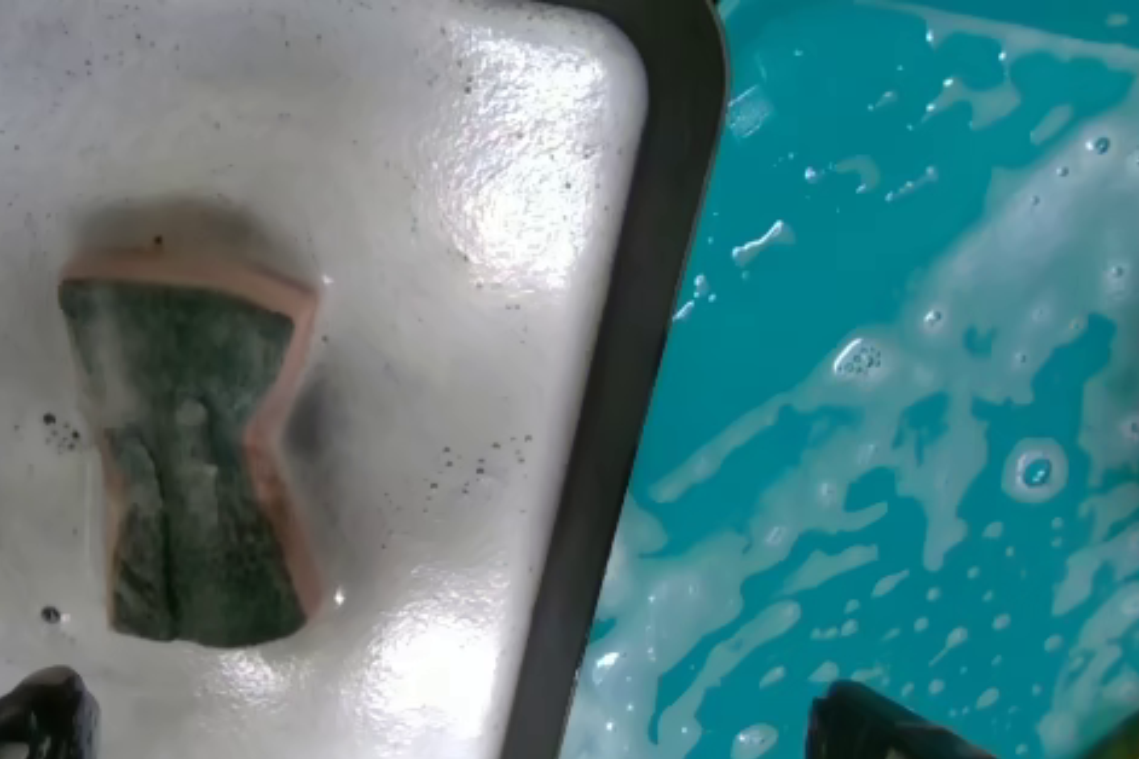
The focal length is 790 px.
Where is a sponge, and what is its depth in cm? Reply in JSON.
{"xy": [189, 325], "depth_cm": 16.5}
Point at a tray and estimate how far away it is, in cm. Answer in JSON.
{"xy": [446, 153], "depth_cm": 17.8}
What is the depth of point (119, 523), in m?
0.183
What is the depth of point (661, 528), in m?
0.219
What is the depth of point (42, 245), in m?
0.179
